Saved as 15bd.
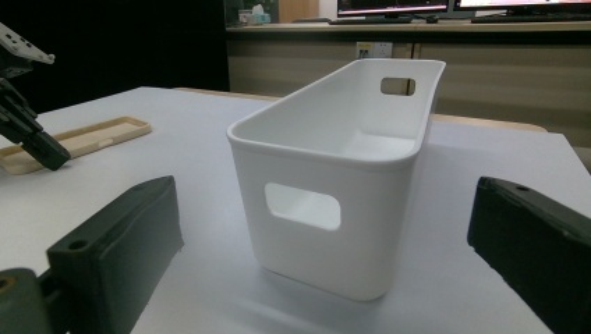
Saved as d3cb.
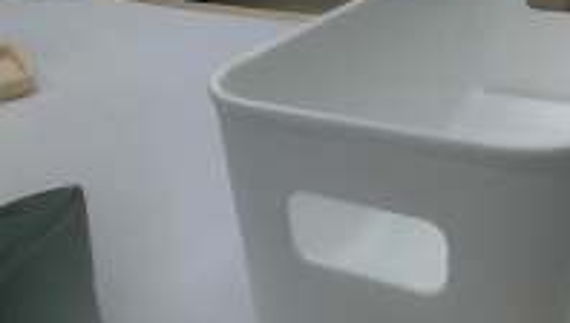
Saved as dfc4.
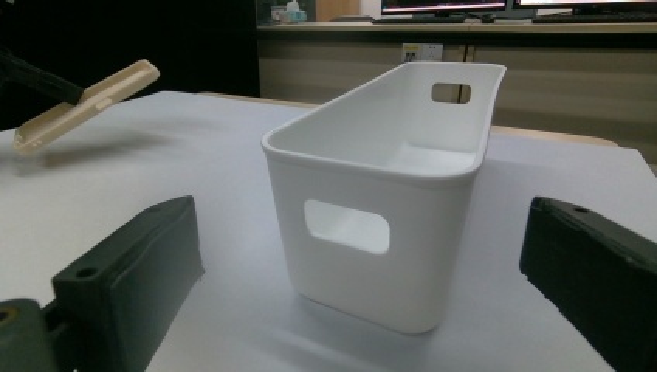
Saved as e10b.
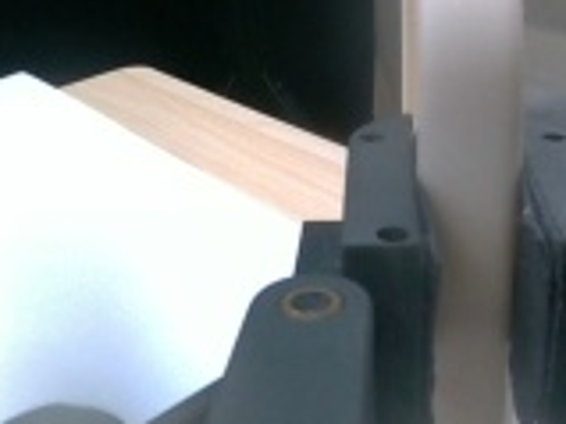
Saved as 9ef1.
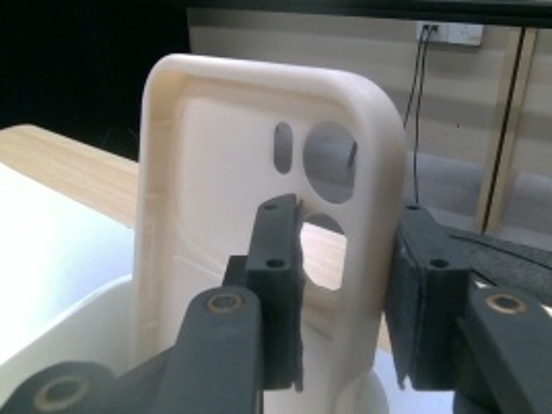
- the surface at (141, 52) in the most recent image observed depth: 137cm
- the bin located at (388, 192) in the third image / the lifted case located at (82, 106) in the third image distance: 41cm
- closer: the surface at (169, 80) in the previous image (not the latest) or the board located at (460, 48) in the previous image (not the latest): the board located at (460, 48) in the previous image (not the latest)
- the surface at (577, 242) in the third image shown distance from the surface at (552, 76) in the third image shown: 152cm
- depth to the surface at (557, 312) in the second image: 14cm
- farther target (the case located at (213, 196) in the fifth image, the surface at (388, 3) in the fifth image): the surface at (388, 3) in the fifth image
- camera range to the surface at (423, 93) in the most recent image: 125cm
